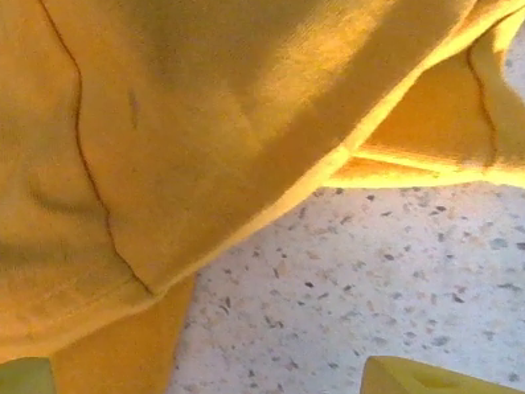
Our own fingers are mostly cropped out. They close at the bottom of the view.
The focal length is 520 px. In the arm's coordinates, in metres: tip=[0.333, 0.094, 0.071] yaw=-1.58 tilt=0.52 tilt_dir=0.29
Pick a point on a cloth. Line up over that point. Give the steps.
Cloth: at (60, 81)
Going straight down, the gripper lands at: (240, 315)
Offset right in the picture ≈ -0.038 m
Offset up in the picture ≈ 0.062 m
Picture right, in the arm's axes = (cos(yaw), sin(yaw)) = (cos(-1.58), sin(-1.58)) = (-0.009, -1.000)
Picture up, in the arm's axes = (-sin(yaw), cos(yaw)) = (1.000, -0.009)
Move = offset right × picture right + offset up × picture up = -0.038 × (-0.009, -1.000) + 0.062 × (1.000, -0.009) = (0.062, 0.037) m
Target = tip + move = (0.333, 0.094) + (0.062, 0.037) = (0.395, 0.131) m
Distance to move = √(0.062² + 0.037²) = 0.072 m
Lined up before the move (within 0.02 m)? 0.072 ≥ 0.02, so no
